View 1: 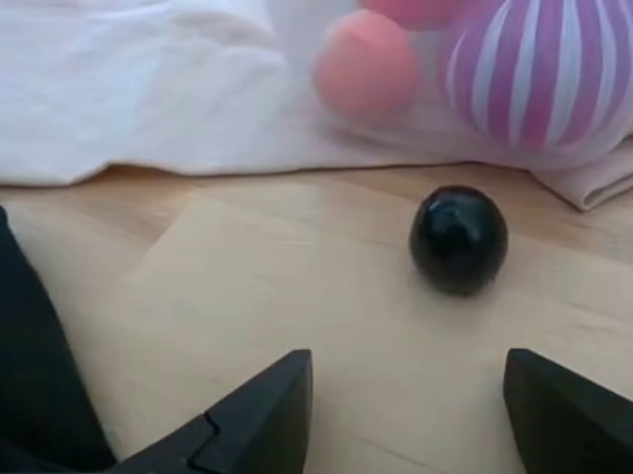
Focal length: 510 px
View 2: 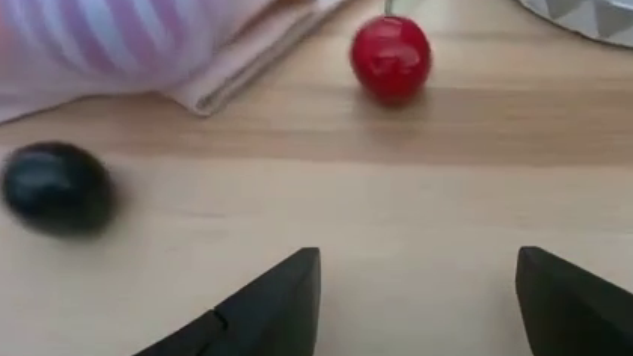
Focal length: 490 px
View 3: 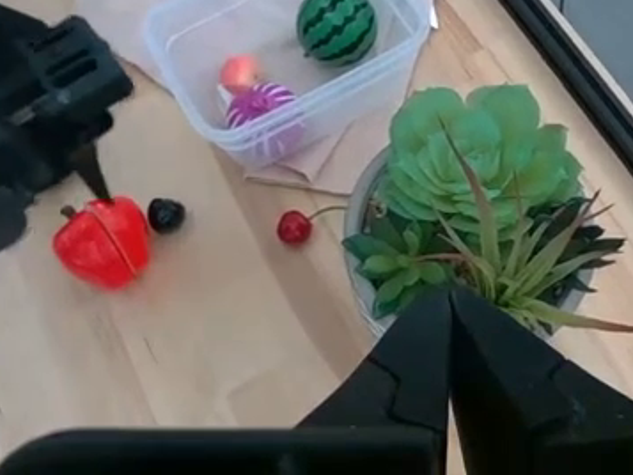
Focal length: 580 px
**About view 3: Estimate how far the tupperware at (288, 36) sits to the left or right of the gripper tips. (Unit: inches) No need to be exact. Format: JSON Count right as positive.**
{"right_in": -4}

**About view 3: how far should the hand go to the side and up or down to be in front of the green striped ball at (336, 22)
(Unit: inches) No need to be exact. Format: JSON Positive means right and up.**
{"right_in": -2, "up_in": 1}

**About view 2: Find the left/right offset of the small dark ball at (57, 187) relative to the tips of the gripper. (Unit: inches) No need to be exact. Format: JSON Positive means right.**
{"right_in": -3}

